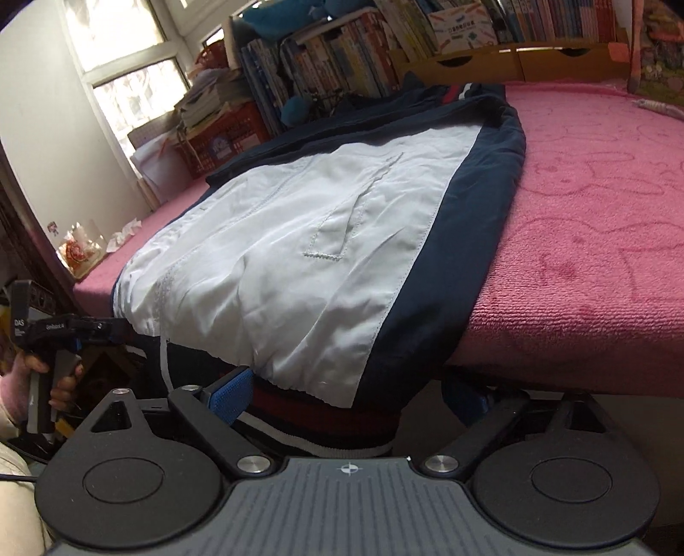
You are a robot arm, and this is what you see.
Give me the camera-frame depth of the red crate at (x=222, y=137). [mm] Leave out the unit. 788
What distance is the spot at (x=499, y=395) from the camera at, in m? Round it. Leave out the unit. 0.09
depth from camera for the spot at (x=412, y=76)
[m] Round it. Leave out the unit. 0.46
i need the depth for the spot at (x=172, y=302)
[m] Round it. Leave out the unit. 0.20
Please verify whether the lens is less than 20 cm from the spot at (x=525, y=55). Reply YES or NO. NO
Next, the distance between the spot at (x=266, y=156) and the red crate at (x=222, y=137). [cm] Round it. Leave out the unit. 51
